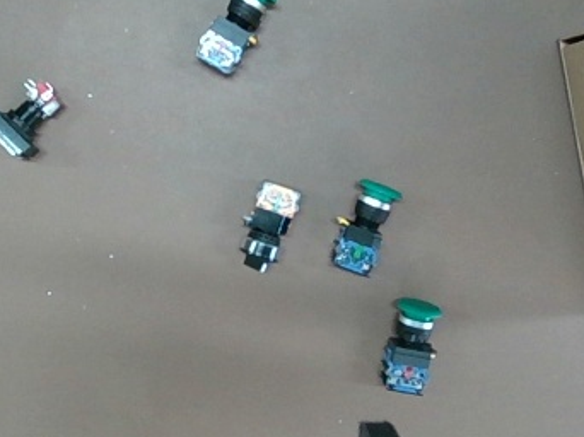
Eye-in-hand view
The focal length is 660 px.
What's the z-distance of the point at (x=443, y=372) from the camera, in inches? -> I'd say 24.3 in.
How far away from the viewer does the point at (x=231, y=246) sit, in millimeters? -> Looks like 592 mm.
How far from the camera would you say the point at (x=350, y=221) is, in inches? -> Depth: 23.5 in.
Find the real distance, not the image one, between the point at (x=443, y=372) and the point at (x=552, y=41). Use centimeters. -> It's about 30.5 cm.
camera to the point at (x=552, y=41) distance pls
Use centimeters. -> I'd say 59.4 cm.
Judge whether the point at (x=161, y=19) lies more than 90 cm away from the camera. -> No
